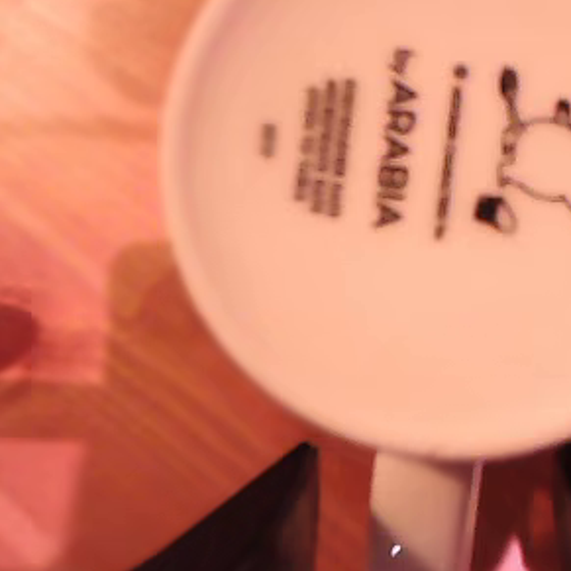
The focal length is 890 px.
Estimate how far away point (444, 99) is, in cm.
10.6
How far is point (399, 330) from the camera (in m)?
0.10
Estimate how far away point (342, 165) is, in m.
0.11
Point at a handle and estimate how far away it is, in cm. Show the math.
Position in the image: (418, 556)
Endpoints: (369, 540), (472, 551)
Span in the image = √((472 − 369)² + (551 − 540)²) = 104 px
Real span ≈ 1.5 cm
Depth = focal length × real span / span in the image = 890 × 1.5 / 104 = 12.8 cm
